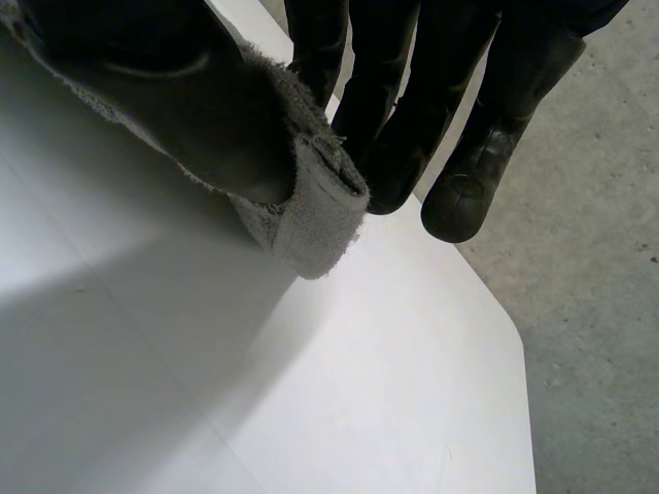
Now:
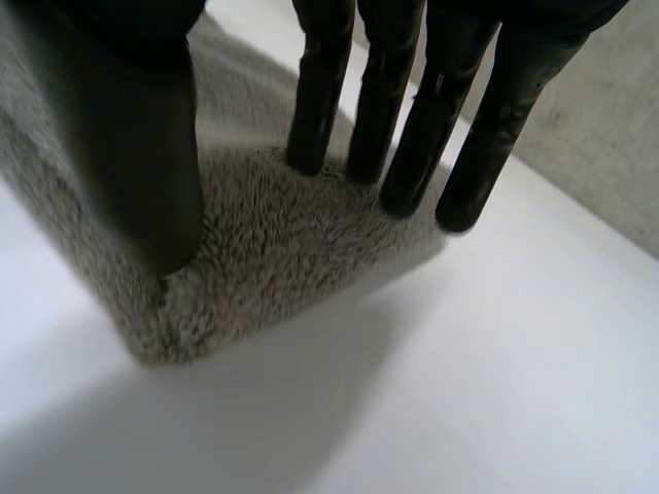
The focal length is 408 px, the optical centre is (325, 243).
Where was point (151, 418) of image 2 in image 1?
out of view
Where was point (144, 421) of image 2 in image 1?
out of view
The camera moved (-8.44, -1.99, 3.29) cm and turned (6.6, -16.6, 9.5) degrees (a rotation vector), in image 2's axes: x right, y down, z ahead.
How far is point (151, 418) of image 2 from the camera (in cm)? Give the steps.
In image 1: out of view, so can't triangulate
Depth by eye: about 15.1 cm
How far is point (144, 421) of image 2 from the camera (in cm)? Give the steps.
In image 1: out of view, so can't triangulate
Depth by eye: about 15.0 cm
